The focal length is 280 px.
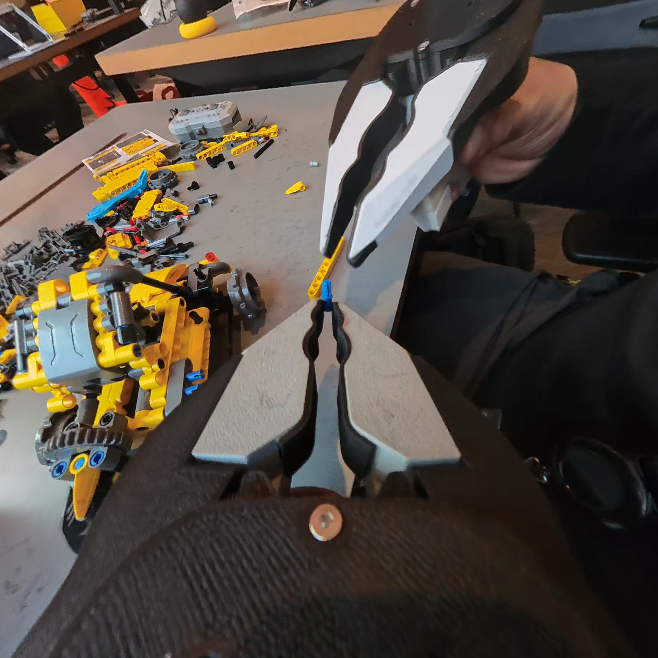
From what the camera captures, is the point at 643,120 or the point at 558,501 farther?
the point at 643,120

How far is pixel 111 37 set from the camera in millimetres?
1530

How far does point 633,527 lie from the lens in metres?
0.098

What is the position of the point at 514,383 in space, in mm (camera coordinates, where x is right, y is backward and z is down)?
(128, -191, 38)

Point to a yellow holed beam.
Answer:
(322, 276)

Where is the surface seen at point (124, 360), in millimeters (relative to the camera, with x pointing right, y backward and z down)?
(-91, -123, 14)

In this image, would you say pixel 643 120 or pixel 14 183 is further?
pixel 14 183

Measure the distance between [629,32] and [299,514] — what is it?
1196 millimetres

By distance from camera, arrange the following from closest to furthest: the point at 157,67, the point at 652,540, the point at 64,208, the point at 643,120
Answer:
the point at 652,540, the point at 643,120, the point at 64,208, the point at 157,67

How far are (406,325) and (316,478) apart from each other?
183 millimetres

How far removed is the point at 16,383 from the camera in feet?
0.407

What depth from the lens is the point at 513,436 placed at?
6.32 inches

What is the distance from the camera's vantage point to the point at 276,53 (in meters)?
0.502

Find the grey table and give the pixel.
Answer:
(256,220)

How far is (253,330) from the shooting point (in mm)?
218

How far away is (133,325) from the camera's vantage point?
128 mm

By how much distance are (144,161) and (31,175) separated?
28.5 cm

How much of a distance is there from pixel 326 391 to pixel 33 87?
7.047 ft

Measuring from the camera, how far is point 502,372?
21.8 centimetres
